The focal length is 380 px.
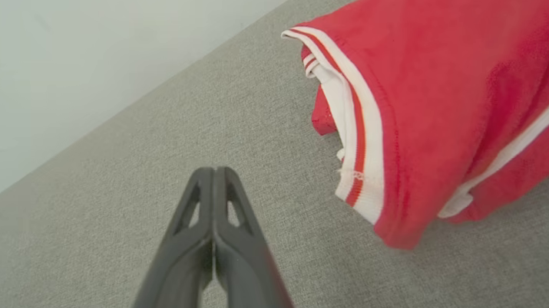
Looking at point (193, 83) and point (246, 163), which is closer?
point (246, 163)

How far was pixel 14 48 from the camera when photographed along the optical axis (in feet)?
1.80

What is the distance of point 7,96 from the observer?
608 millimetres

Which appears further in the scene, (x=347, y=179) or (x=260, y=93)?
(x=260, y=93)

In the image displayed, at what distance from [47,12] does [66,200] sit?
1.081 ft

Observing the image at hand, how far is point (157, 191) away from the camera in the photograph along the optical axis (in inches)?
11.57

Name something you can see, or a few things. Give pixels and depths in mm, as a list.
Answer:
- garment (489, 40): 146 mm

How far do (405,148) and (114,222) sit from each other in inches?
9.66

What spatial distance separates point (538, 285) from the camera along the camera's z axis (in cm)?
15.6

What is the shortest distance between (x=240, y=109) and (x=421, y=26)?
0.536 feet

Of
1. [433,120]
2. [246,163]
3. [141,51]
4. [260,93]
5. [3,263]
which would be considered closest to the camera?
[433,120]

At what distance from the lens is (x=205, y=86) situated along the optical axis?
370 mm

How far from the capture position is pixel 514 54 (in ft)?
0.45

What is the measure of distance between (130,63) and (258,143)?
425mm

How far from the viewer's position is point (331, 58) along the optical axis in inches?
7.76

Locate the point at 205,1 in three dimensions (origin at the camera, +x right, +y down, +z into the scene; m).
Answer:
(-0.103, -0.229, 0.545)

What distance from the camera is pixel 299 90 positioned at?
280 mm

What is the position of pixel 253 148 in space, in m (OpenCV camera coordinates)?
(-0.015, -0.004, 0.266)
